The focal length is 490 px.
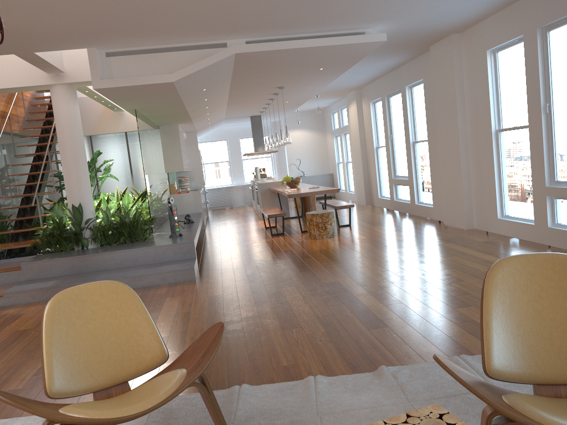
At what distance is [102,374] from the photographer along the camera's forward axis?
90.1 inches

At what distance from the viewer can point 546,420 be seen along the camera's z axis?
1457 mm

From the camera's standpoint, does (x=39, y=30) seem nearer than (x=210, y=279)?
Yes

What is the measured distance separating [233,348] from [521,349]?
198 cm

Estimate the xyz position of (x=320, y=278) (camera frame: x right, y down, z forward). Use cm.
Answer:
(39, 68, 510)

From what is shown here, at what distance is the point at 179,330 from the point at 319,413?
1849 millimetres

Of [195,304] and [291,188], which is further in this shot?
[291,188]

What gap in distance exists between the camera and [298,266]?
227 inches

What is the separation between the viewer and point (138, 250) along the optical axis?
20.1 feet

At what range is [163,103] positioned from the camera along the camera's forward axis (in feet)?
23.2

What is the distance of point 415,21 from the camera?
5.82 meters

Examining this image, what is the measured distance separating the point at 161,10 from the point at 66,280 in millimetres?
3236

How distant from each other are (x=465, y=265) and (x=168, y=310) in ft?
9.66

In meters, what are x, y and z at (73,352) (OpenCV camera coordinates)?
(-0.97, 0.65, 2.27)

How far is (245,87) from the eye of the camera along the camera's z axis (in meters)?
8.07

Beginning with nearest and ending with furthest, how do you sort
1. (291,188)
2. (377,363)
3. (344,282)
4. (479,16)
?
(377,363) < (344,282) < (479,16) < (291,188)

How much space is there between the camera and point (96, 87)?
5431mm

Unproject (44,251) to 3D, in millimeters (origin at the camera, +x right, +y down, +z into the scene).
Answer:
(-3352, 548, 6888)

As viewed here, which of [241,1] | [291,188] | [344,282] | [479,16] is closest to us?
[241,1]

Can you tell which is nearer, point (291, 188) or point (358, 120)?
point (291, 188)

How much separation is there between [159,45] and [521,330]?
496 centimetres

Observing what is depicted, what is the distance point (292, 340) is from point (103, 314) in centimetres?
143

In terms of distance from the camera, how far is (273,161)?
15709mm
